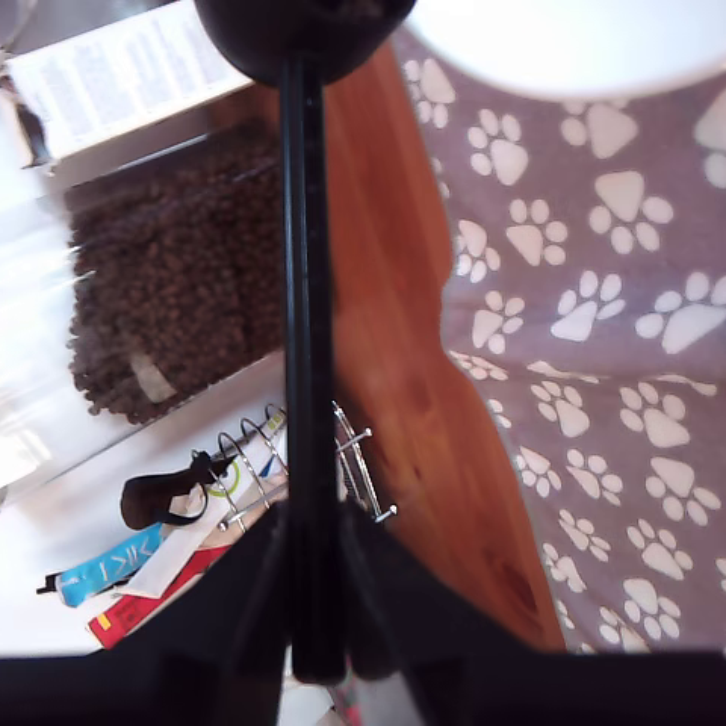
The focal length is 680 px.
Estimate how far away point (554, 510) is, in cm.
37.8
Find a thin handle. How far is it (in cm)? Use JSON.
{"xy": [315, 567], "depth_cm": 11.3}
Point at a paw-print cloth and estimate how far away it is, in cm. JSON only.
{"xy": [604, 298], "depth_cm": 27.0}
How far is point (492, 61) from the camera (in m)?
0.159
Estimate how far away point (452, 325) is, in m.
0.343
